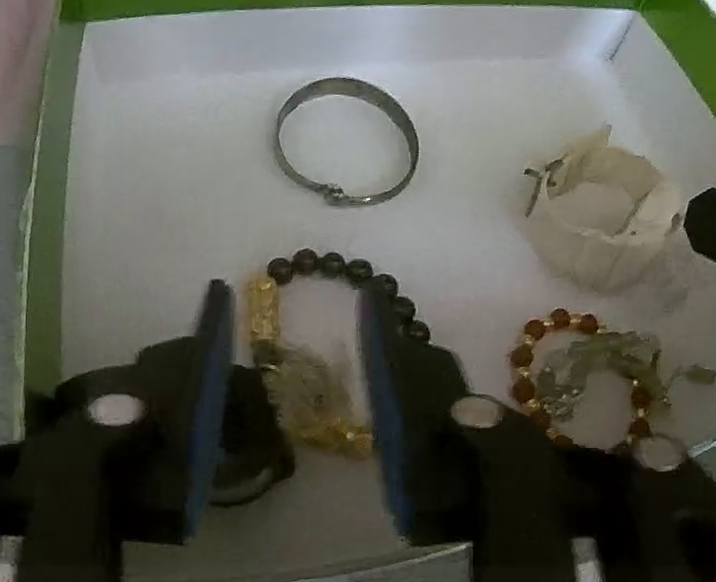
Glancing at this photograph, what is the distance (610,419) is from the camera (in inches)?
8.13

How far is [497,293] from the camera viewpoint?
22.4 centimetres

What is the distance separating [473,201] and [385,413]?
0.162m

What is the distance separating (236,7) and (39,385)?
162mm

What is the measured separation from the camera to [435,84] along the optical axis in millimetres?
264

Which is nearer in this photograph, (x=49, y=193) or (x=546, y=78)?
(x=49, y=193)

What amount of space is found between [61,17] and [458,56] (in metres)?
0.179

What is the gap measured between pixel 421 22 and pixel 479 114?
49 mm

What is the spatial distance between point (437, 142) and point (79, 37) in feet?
0.498

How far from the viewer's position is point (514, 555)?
62 millimetres

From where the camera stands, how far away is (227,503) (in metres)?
0.173

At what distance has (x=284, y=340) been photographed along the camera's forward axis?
0.202 m

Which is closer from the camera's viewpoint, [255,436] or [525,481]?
[525,481]

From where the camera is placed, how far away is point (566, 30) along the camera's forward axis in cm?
26.8

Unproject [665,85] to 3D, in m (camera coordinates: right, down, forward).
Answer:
(0.157, -0.093, 0.264)

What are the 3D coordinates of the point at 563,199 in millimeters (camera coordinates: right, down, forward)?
(86, -34, 240)

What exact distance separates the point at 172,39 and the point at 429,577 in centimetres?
21.8

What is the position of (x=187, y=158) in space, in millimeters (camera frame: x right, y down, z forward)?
(-66, -51, 226)

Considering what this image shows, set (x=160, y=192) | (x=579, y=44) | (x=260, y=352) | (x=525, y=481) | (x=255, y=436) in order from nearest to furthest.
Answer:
(x=525, y=481) < (x=255, y=436) < (x=260, y=352) < (x=160, y=192) < (x=579, y=44)

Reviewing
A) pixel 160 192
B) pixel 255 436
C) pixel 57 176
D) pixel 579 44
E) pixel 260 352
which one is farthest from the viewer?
pixel 579 44

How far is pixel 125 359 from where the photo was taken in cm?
18.8

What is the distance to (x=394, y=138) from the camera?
0.810ft

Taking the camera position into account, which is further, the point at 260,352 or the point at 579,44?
the point at 579,44
